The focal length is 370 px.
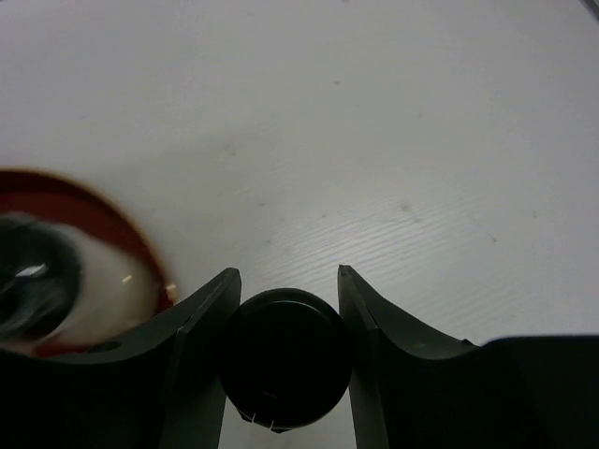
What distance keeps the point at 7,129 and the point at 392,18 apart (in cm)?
34.5

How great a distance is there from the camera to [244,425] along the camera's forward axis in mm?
238

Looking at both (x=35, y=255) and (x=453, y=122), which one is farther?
(x=453, y=122)

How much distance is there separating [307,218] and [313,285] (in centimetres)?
5.0

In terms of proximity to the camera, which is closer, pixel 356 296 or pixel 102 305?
pixel 356 296

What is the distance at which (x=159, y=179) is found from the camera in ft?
0.95

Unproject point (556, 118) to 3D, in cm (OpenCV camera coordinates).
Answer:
(20.4, -8.8, 29.1)

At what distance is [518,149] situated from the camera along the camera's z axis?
0.28 meters

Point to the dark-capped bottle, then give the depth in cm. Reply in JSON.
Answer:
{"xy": [285, 360], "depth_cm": 10.0}

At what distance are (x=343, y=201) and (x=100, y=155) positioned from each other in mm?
199

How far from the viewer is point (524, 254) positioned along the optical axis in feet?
0.86

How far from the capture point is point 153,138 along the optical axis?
29.9 centimetres

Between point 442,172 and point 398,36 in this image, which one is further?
point 398,36

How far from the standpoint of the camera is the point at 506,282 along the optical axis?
25.7 cm

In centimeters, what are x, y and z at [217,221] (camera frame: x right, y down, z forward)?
(-6.3, -0.5, 27.7)

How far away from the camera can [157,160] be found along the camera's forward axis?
29.3cm

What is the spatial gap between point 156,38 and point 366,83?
191 millimetres

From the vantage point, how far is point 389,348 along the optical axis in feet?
0.22
